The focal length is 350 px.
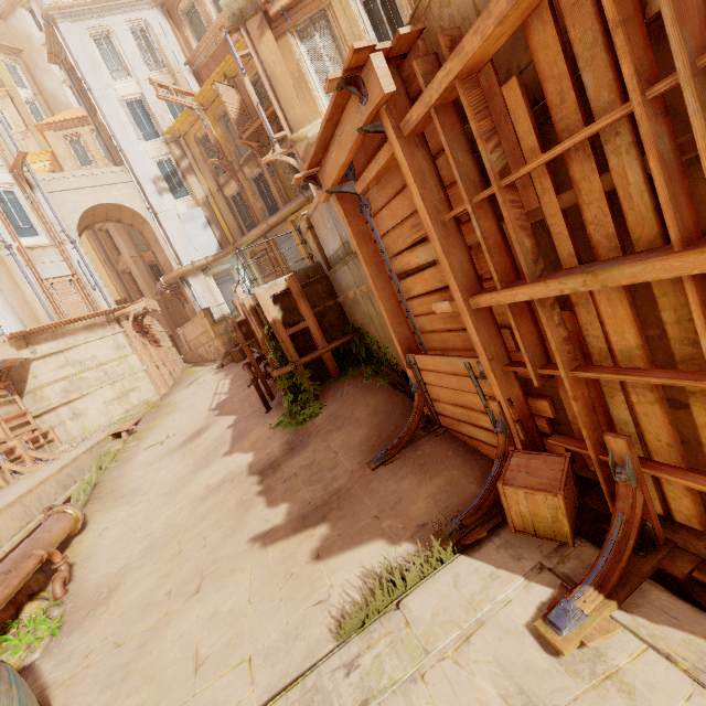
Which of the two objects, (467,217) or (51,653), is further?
(51,653)

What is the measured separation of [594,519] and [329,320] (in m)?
6.57

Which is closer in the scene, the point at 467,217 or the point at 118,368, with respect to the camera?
the point at 467,217

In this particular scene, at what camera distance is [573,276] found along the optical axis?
8.54 feet

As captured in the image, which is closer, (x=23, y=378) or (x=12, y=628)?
(x=12, y=628)

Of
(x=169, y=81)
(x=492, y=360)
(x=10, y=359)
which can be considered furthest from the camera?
(x=169, y=81)

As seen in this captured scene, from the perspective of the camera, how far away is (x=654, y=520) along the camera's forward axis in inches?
119

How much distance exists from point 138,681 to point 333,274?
24.2 feet

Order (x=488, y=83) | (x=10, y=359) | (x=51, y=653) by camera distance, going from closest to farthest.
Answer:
(x=488, y=83)
(x=51, y=653)
(x=10, y=359)

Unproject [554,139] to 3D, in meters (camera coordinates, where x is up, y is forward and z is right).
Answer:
(1.62, 2.67, 1.52)

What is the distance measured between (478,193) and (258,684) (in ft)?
16.8

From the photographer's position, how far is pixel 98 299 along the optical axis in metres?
19.3

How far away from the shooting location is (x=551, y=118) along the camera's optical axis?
103 inches

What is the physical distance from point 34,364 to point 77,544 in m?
10.9

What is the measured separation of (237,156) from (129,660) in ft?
78.6

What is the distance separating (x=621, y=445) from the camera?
2955 mm

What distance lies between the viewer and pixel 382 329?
7.34 m

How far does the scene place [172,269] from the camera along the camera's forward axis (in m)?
23.5

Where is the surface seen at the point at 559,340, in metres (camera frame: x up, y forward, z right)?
(0.11, 3.13, 1.84)

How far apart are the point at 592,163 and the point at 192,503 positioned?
8.38 m

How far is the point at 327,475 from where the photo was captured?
6055 mm

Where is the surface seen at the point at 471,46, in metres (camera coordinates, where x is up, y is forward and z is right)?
(2.16, 2.49, 0.84)

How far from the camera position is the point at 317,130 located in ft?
38.6
